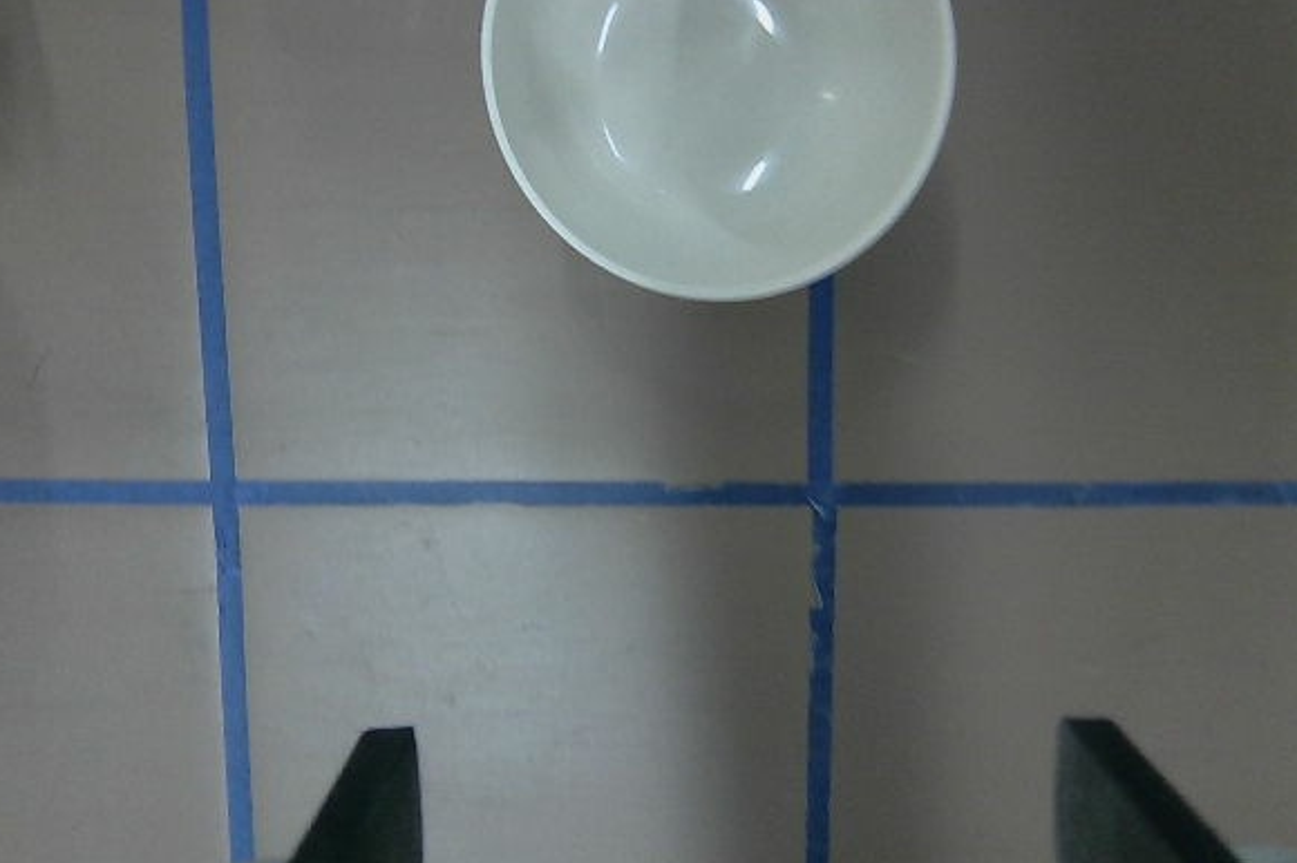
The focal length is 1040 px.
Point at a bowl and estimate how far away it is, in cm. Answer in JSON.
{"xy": [721, 50], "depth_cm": 39.7}
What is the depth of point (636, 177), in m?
0.398
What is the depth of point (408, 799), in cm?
14.0
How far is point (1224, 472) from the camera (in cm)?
41.9
